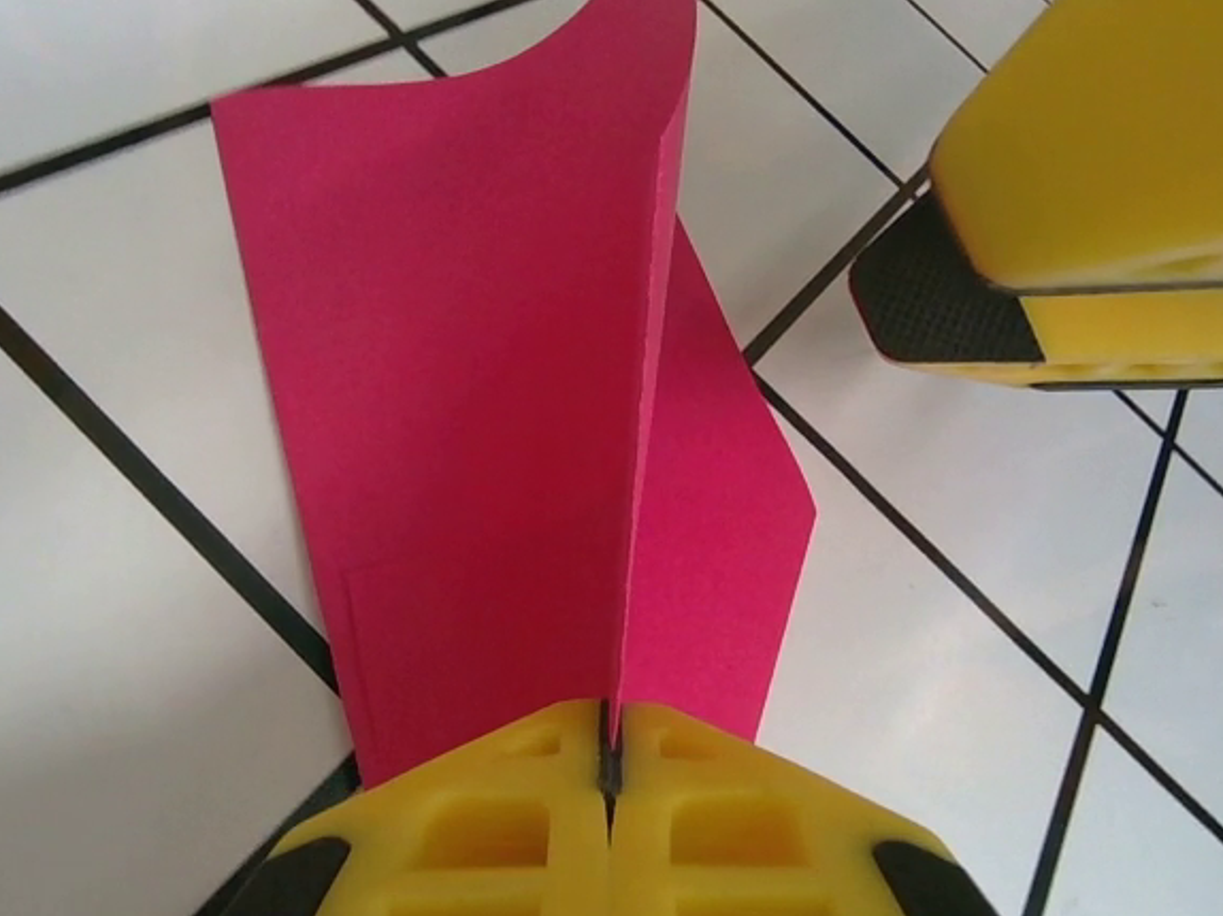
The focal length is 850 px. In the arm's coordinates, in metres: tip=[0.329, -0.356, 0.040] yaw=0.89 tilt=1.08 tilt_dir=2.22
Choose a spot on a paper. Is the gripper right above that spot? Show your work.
Paper: pixel (552, 499)
Where the gripper would land: (521, 792)
Error right in the image ~ 0.002 m
Error up in the image ~ 0.044 m
Image right, in the arm's axes = (cos(yaw), sin(yaw)) = (cos(0.89), sin(0.89)) = (0.629, 0.777)
Image up, in the arm's axes = (-sin(yaw), cos(yaw)) = (-0.777, 0.629)
Move = error right * image right + error up * image up = 0.002 * (0.629, 0.777) + 0.044 * (-0.777, 0.629) = (-0.033, 0.029) m
Target = tip + move = (0.329, -0.356) + (-0.033, 0.029) = (0.296, -0.327) m
Distance to move = sqrt((-0.033)**2 + 0.029**2) = 0.044 m
Lined up (within 0.02 m)? 0.044 >= 0.02, so no
